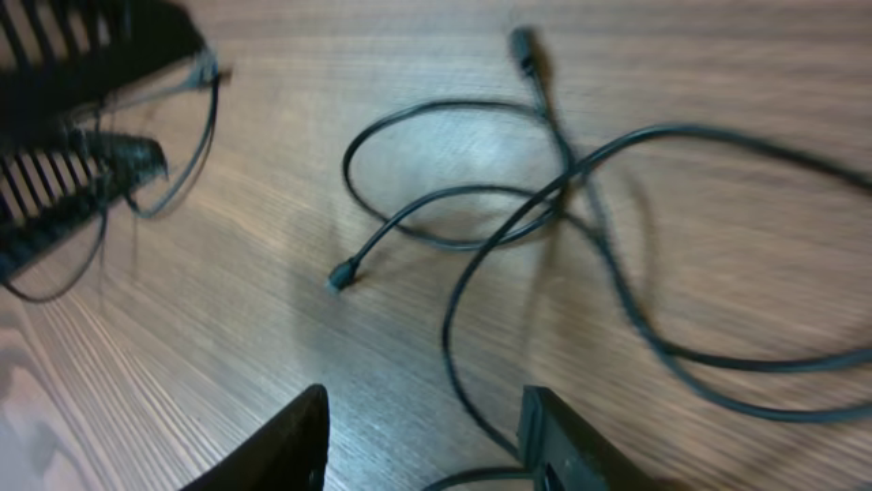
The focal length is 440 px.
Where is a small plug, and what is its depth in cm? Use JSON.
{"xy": [341, 278], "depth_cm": 22.7}
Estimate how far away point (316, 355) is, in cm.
23.4
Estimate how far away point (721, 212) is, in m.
0.152
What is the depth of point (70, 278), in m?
0.400
